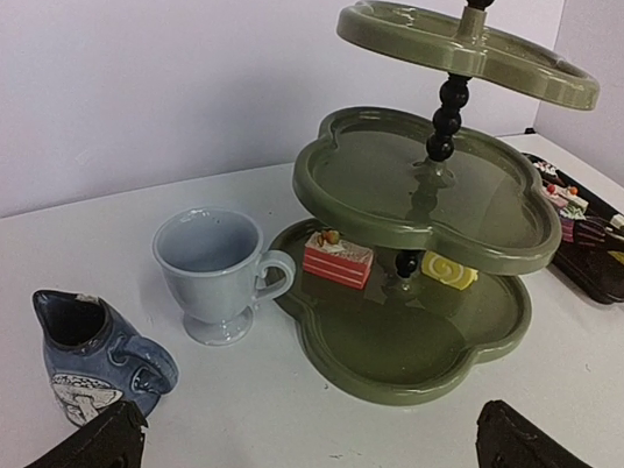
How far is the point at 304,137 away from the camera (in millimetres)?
617

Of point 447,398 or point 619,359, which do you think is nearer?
point 447,398

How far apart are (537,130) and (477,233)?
0.812 metres

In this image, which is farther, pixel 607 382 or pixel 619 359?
pixel 619 359

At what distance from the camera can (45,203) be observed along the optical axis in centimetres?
49.0

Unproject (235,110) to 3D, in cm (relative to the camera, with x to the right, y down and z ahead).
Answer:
(-10.9, -17.7, 54.3)

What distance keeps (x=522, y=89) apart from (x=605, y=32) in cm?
76.9

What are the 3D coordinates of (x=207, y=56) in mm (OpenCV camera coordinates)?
(-139, -236, 480)

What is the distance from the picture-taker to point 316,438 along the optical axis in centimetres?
27.0

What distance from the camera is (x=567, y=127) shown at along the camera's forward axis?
0.790 meters

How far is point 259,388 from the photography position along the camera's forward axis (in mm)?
302

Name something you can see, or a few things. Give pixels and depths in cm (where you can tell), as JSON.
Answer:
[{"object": "yellow roll", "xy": [451, 269]}, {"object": "white cup", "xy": [213, 269]}, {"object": "small blue cup", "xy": [97, 354], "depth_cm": 22.6}, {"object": "pink cake slice", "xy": [338, 261], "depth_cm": 38.6}]

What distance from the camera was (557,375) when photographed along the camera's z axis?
314 mm

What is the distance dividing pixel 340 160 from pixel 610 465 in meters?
0.360

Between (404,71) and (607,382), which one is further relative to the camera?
(404,71)

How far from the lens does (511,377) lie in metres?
0.315

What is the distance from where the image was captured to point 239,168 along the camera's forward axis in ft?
1.976

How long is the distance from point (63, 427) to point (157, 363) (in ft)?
0.401
